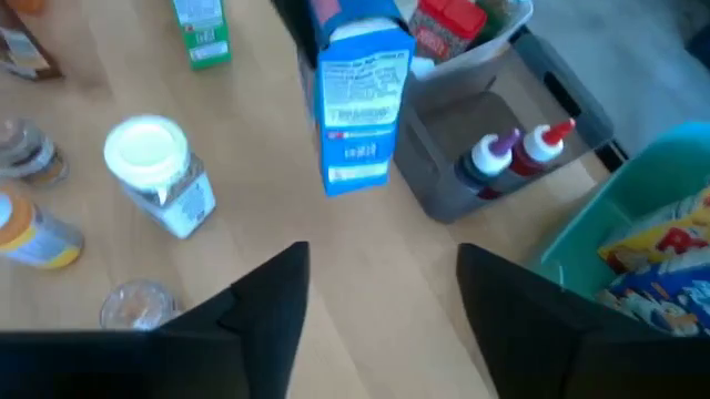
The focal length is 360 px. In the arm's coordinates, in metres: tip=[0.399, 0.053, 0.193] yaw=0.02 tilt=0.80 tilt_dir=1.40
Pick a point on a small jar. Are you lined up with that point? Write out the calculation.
Small jar: pixel (33, 162)
Going straight down, the gripper lands at: (319, 322)
Gap right in the picture ≈ -0.220 m
Gap up in the picture ≈ 0.104 m
Picture right, in the arm's axes = (cos(yaw), sin(yaw)) = (cos(0.02), sin(0.02)) = (1.000, 0.020)
Picture up, in the arm's axes = (-sin(yaw), cos(yaw)) = (-0.020, 1.000)
Move = gap right * picture right + gap up * picture up = -0.220 * (1.000, 0.020) + 0.104 * (-0.020, 1.000) = (-0.222, 0.100) m
New position = tip + move = (0.399, 0.053) + (-0.222, 0.100) = (0.177, 0.153) m
Length of the move = sqrt((-0.222)^2 + 0.100^2) = 0.243 m
Lined up (within 0.02 m)? 0.243 >= 0.02, so no
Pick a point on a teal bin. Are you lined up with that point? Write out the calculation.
Teal bin: pixel (663, 175)
Going straight down, the gripper lands at: (319, 322)
Gap right in the picture ≈ 0.328 m
Gap up in the picture ≈ 0.135 m
Picture right, in the arm's axes = (cos(yaw), sin(yaw)) = (cos(0.02), sin(0.02)) = (1.000, 0.020)
Picture up, in the arm's axes = (-sin(yaw), cos(yaw)) = (-0.020, 1.000)
Move = gap right * picture right + gap up * picture up = 0.328 * (1.000, 0.020) + 0.135 * (-0.020, 1.000) = (0.325, 0.142) m
New position = tip + move = (0.399, 0.053) + (0.325, 0.142) = (0.724, 0.195) m
Length of the move = sqrt(0.325^2 + 0.142^2) = 0.355 m
Lined up (within 0.02 m)? 0.355 >= 0.02, so no
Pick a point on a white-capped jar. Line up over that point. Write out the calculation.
White-capped jar: pixel (153, 164)
Going straight down, the gripper lands at: (319, 322)
Gap right in the picture ≈ -0.111 m
Gap up in the picture ≈ 0.075 m
Picture right, in the arm's axes = (cos(yaw), sin(yaw)) = (cos(0.02), sin(0.02)) = (1.000, 0.020)
Picture up, in the arm's axes = (-sin(yaw), cos(yaw)) = (-0.020, 1.000)
Move = gap right * picture right + gap up * picture up = -0.111 * (1.000, 0.020) + 0.075 * (-0.020, 1.000) = (-0.113, 0.073) m
New position = tip + move = (0.399, 0.053) + (-0.113, 0.073) = (0.286, 0.126) m
Length of the move = sqrt((-0.113)^2 + 0.073^2) = 0.135 m
Lined up to begin with (within 0.02 m)? 0.135 >= 0.02, so no
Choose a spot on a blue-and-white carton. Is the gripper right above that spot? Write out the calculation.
Blue-and-white carton: pixel (356, 42)
Going straight down, the gripper lands at: (319, 322)
Gap right in the picture ≈ -0.011 m (measured in the arm's xy plane; from this camera angle, the point appears right of the landing spot)
Gap up in the picture ≈ 0.080 m
Picture right, in the arm's axes = (cos(yaw), sin(yaw)) = (cos(0.02), sin(0.02)) = (1.000, 0.020)
Picture up, in the arm's axes = (-sin(yaw), cos(yaw)) = (-0.020, 1.000)
Move = gap right * picture right + gap up * picture up = -0.011 * (1.000, 0.020) + 0.080 * (-0.020, 1.000) = (-0.013, 0.080) m
New position = tip + move = (0.399, 0.053) + (-0.013, 0.080) = (0.386, 0.133) m
Length of the move = sqrt((-0.013)^2 + 0.080^2) = 0.081 m
Lined up (within 0.02 m)? 0.081 >= 0.02, so no
